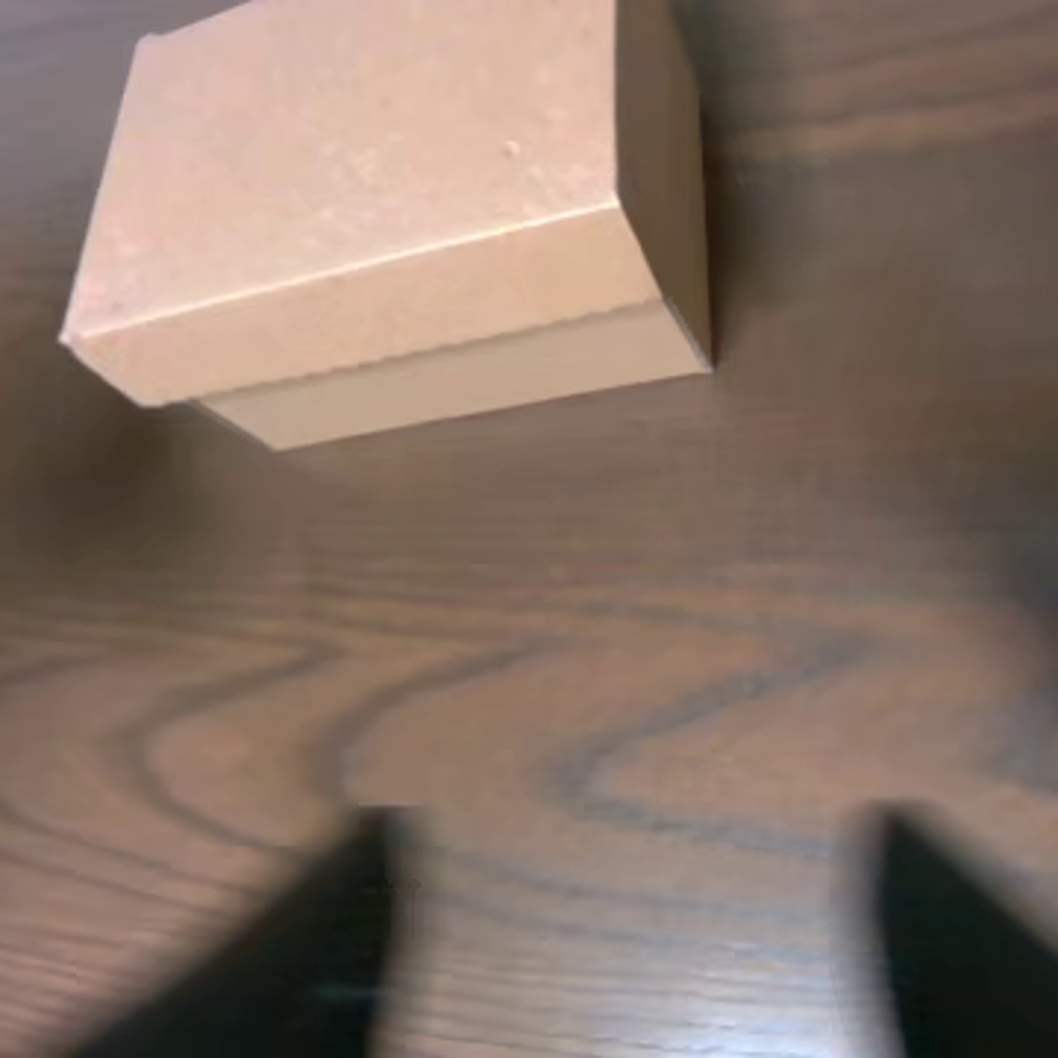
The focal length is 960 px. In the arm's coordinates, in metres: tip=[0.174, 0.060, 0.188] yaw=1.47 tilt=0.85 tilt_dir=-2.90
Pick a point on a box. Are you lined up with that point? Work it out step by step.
Box: pixel (395, 245)
Going straight down, the gripper lands at: (884, 881)
Error right in the image ≈ -0.107 m
Error up in the image ≈ 0.168 m
Image right, in the arm's axes = (cos(yaw), sin(yaw)) = (cos(1.47), sin(1.47)) = (0.101, 0.995)
Image up, in the arm's axes = (-sin(yaw), cos(yaw)) = (-0.995, 0.101)
Move = error right × image right + error up × image up = -0.107 × (0.101, 0.995) + 0.168 × (-0.995, 0.101) = (-0.178, -0.089) m
Target = tip + move = (0.174, 0.060) + (-0.178, -0.089) = (-0.004, -0.029) m
Distance to move = √((-0.178)² + (-0.089)²) = 0.199 m
Lined up (within 0.02 m)? 0.199 ≥ 0.02, so no
